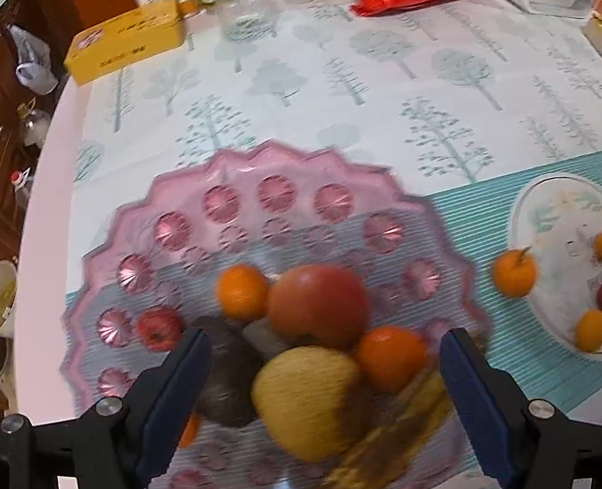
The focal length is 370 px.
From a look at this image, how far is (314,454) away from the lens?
17.6 cm

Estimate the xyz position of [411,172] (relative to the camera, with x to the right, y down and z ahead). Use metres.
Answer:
(0.104, -0.068, 0.332)

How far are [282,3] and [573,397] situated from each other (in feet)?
2.11

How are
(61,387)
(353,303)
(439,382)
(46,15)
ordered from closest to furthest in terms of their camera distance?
(439,382) < (353,303) < (61,387) < (46,15)

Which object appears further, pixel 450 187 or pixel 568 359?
pixel 450 187

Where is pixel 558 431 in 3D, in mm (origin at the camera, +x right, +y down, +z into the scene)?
(56, 42, 59)

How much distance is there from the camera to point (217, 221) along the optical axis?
27.8 cm

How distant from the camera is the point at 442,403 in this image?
0.16 metres

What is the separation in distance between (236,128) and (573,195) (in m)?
0.37

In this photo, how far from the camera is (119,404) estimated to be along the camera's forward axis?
7.4 centimetres

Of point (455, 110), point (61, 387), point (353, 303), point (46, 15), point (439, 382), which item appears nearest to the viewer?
point (439, 382)

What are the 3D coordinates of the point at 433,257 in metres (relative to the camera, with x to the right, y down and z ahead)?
(0.086, 0.008, 0.229)

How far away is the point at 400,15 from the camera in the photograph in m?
0.47

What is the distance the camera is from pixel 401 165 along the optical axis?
33.7cm

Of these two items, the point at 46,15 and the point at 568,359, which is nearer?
the point at 568,359

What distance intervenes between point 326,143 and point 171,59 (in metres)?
0.28

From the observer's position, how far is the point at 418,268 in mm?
239

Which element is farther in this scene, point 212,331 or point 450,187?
point 450,187

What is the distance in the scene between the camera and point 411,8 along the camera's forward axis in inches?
19.04

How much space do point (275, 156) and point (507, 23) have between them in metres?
0.52

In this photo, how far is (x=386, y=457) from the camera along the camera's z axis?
16.2 cm

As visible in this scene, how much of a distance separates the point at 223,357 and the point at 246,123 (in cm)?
25.1

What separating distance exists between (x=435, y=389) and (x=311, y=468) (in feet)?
0.33
